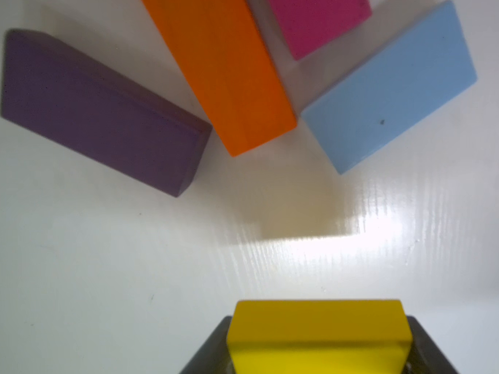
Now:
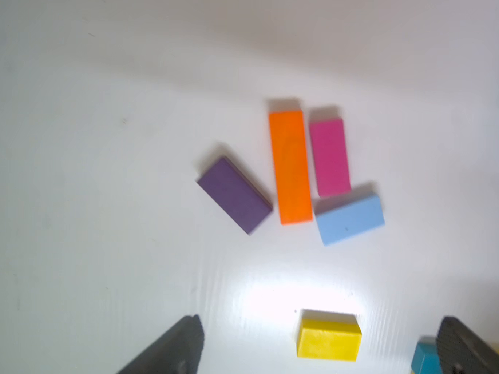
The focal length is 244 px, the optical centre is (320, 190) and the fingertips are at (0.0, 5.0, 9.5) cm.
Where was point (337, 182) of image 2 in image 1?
[333, 10]
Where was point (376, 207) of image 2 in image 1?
[450, 32]
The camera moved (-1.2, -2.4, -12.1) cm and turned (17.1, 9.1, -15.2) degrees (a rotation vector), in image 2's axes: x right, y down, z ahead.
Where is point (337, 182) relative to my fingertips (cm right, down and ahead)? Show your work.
In image 1: (333, 10)
Lens distortion: small
Without the rotation = (333, 10) rotated by (-17.1, -9.1, 15.2) degrees = (326, 108)
Disparity in y = 108 - 182 = -74 px
Pixels from centre = 108 - 190 = -82 px
Depth = (focal length * move down - pixels from centre * move ahead) / disparity = (244 * (-2.4) - (-82) * (-12.1)) / (-74) = (-585.6 - 992.2) / (-74) = -1577.8 / (-74) = 21.3 cm
Right of the camera = (x - centre x) * depth / focal length = (337 - 320) * 21.3 / 244 = 1.5 cm
Down from the camera = (y - centre y) * depth / focal length = (182 - 190) * 21.3 / 244 = -0.7 cm
Offset = (right, down, depth) - fingertips = (1.5, -0.7, 21.3) - (0.0, 5.0, 9.5) = (1.5, -5.7, 11.8) cm
If I closed now, would that point be between the fingertips? no
